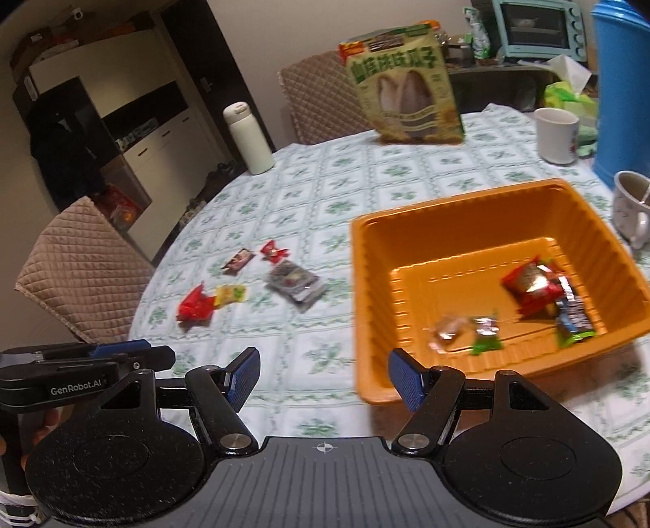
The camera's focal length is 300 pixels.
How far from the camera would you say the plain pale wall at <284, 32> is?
40.4 inches

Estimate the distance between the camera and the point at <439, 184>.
17.1 inches

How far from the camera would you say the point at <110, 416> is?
2.2 inches

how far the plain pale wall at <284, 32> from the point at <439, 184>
47.3 inches

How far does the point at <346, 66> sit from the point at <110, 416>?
24.5 inches

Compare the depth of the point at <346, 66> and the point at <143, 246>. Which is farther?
the point at <143, 246>

